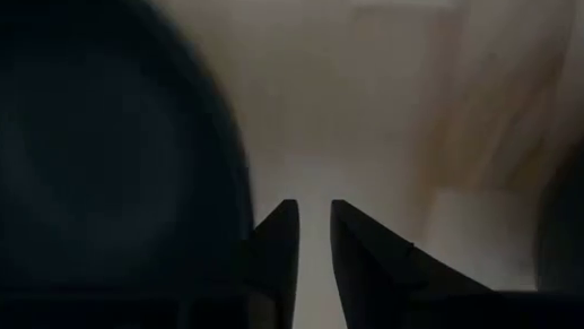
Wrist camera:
deeper object, the surface at [449, 92] vs the surface at [311, 288]: The surface at [311, 288].
camera-to-surface at [548, 152] distance: 169mm.
camera range to the surface at [28, 46]: 153mm.
the surface at [376, 113] / the surface at [469, 8] distance: 57mm.
distance camera to the surface at [469, 8]: 150mm.
the surface at [376, 113] range from camera: 163mm.
the surface at [149, 106] z distance from camera: 161mm.
